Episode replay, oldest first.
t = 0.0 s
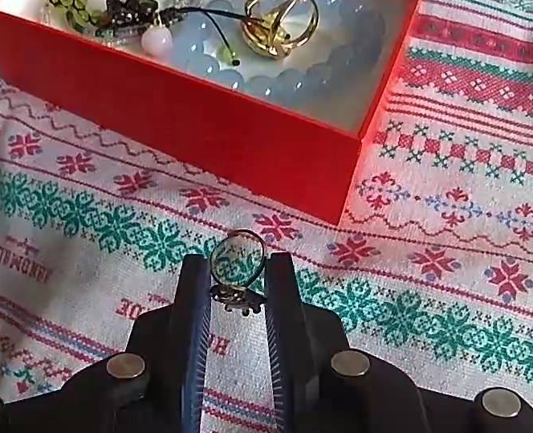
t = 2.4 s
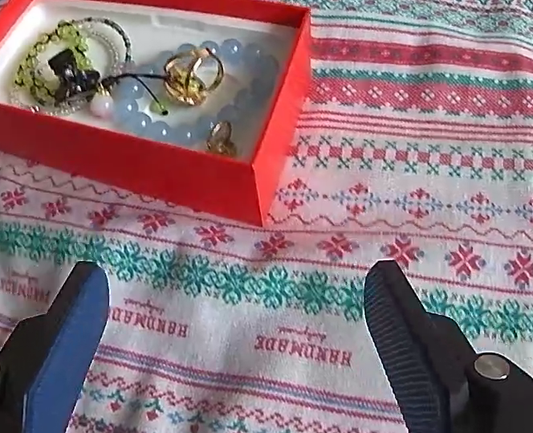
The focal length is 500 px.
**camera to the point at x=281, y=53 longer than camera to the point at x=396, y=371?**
yes

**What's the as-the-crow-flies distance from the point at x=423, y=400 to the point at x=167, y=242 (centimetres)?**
~16.3cm

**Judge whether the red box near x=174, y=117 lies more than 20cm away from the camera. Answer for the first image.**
no

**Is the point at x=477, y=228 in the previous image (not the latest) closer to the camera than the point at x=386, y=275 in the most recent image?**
no

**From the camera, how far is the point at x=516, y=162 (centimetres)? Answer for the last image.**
~22.6cm

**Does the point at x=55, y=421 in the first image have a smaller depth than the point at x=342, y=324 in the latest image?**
yes

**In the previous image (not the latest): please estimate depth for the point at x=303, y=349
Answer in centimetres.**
~8.6cm

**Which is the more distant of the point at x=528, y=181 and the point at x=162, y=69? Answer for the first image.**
the point at x=528, y=181

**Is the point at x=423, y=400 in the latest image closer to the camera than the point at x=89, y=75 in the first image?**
yes

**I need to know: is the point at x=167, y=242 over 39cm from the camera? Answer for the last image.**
no

